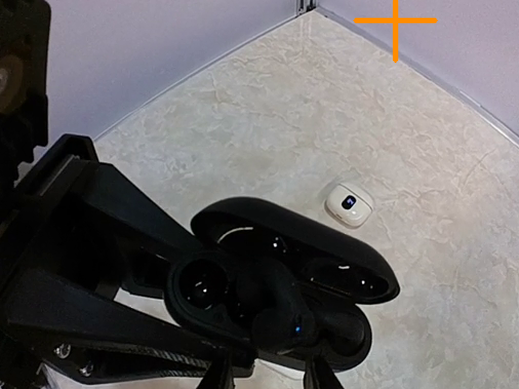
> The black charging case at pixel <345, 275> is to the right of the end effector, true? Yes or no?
Yes.
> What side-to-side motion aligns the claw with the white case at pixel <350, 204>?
Should be 101mm right.
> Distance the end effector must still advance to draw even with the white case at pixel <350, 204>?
About 293mm along the axis.
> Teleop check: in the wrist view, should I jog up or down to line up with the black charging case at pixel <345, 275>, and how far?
Go 23mm up.
